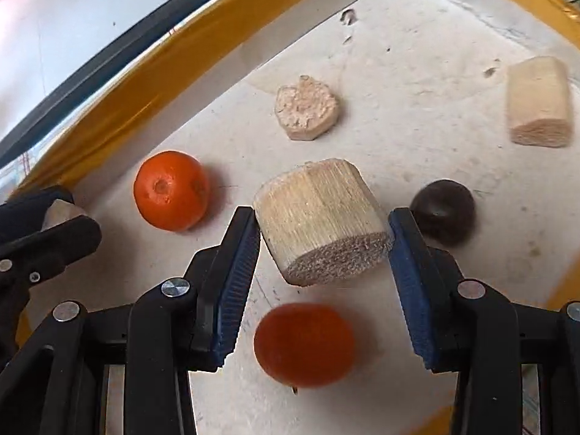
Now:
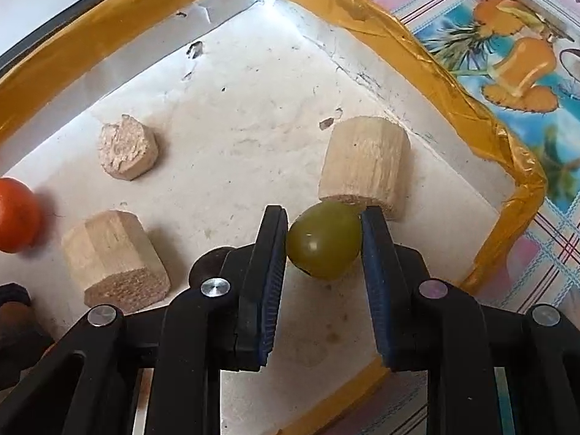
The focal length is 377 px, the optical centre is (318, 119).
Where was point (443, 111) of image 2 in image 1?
out of view
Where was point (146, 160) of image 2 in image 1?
[332, 117]
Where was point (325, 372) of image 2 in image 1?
[530, 288]
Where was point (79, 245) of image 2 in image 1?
[297, 198]
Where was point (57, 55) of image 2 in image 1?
[217, 23]
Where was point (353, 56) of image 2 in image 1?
[501, 13]
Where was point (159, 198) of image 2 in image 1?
[349, 151]
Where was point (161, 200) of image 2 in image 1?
[352, 153]
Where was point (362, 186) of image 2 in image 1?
[554, 111]
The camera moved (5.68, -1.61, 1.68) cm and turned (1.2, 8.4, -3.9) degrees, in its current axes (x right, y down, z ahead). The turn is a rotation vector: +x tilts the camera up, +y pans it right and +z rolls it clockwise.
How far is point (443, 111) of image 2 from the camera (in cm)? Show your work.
Match in image 1: out of view, so can't triangulate
Estimated depth ~ 14.3 cm
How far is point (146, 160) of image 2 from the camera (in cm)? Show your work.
Match in image 1: (332, 117)
Lens distortion: too large to triangulate
Estimated depth ~ 15.4 cm
